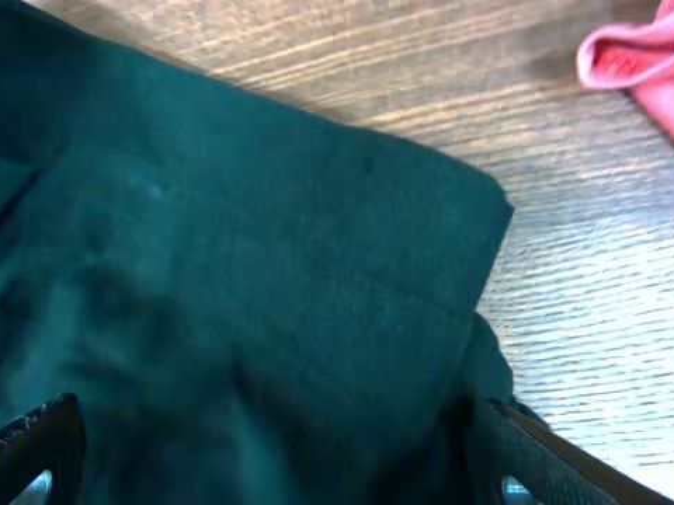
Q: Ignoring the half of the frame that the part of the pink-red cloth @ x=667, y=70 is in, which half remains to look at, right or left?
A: left
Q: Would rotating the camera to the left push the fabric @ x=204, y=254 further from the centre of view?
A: no
